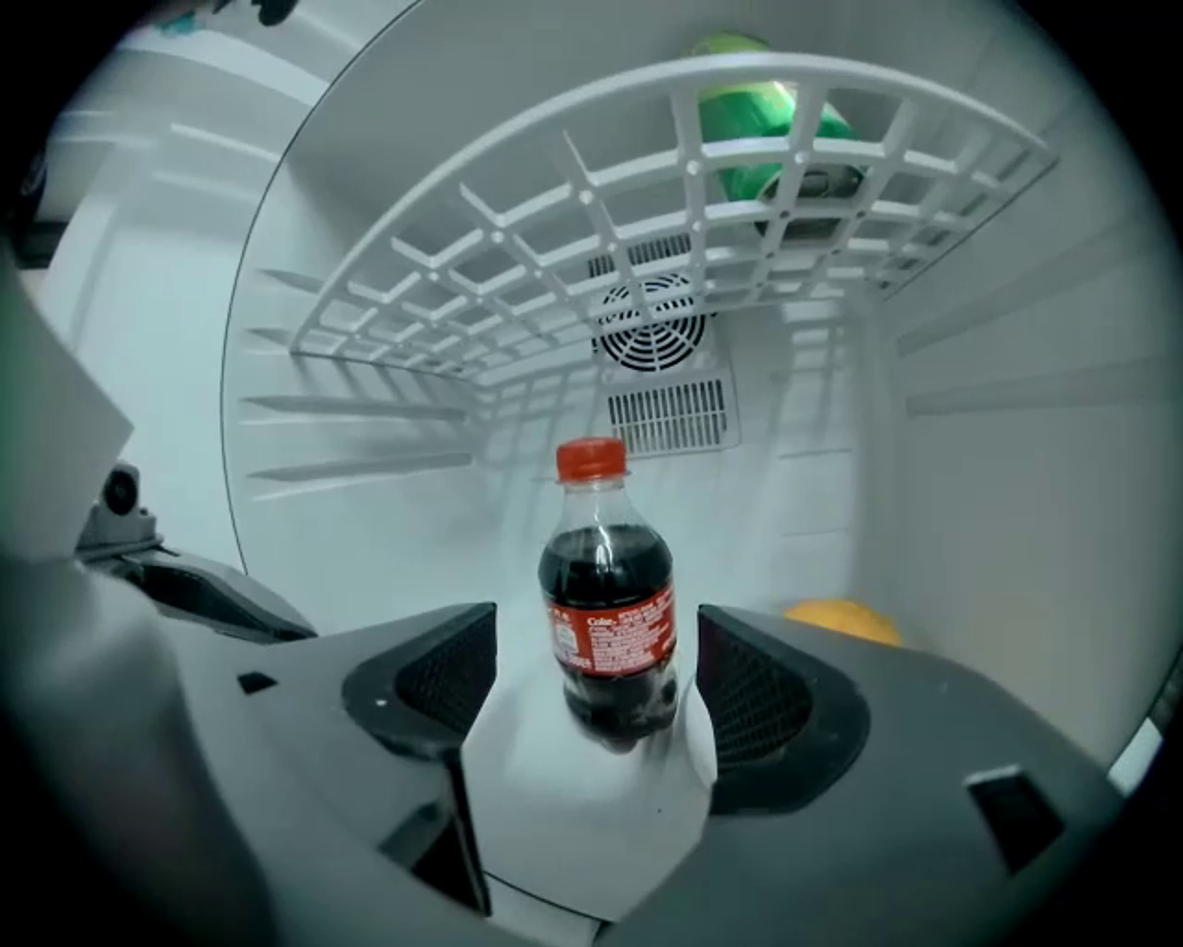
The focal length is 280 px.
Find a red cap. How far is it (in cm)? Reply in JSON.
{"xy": [588, 459], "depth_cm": 10.7}
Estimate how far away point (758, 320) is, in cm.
16.9
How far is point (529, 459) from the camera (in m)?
0.252
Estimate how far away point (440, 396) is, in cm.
21.9
